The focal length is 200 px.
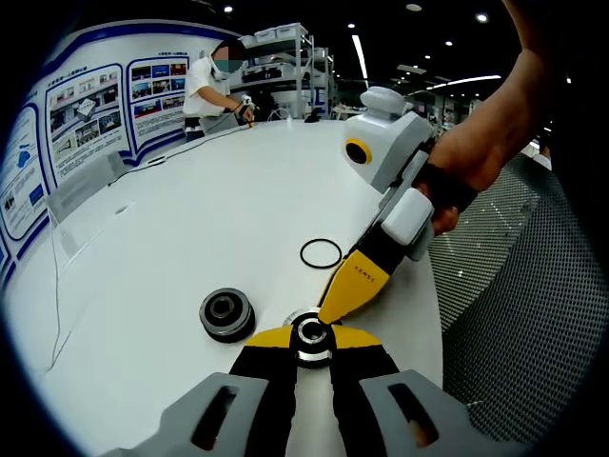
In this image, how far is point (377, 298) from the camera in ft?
0.532

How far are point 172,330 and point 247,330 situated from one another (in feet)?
0.242

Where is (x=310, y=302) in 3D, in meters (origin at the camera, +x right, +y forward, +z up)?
(0.001, 0.162, -0.058)

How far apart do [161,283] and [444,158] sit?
0.287m

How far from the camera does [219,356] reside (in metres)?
0.119

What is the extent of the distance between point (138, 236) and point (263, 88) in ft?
9.235

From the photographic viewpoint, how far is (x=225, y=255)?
8.20 inches

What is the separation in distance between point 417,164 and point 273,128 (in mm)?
1132

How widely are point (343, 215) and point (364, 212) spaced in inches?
1.29

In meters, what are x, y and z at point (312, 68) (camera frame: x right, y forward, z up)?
(0.046, 2.283, 2.492)

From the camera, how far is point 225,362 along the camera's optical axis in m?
0.116

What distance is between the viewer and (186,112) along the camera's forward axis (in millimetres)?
1102

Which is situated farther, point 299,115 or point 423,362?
point 299,115

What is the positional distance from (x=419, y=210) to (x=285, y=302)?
12.4 centimetres

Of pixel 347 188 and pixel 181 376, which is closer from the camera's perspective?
pixel 181 376

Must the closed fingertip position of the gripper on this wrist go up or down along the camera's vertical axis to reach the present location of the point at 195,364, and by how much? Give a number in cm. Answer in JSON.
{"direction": "down", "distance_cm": 4.0}

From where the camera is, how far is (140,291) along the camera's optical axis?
0.517 ft

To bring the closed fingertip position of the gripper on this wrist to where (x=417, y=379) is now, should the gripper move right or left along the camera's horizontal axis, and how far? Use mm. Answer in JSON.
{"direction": "right", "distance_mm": 35}

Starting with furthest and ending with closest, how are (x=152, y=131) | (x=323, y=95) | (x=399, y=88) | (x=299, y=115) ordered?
(x=399, y=88)
(x=323, y=95)
(x=299, y=115)
(x=152, y=131)

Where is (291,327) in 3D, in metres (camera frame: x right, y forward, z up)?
(-0.010, 0.109, -0.055)

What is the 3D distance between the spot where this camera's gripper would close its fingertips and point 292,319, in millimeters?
20

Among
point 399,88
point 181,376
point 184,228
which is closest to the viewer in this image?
point 181,376

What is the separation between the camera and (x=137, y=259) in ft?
0.649

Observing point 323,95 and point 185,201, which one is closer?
point 185,201

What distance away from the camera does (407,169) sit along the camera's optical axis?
0.126 meters

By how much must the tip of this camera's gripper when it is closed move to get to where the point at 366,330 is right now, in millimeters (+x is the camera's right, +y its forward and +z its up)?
(41, 22, -16)

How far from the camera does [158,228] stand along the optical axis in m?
0.256
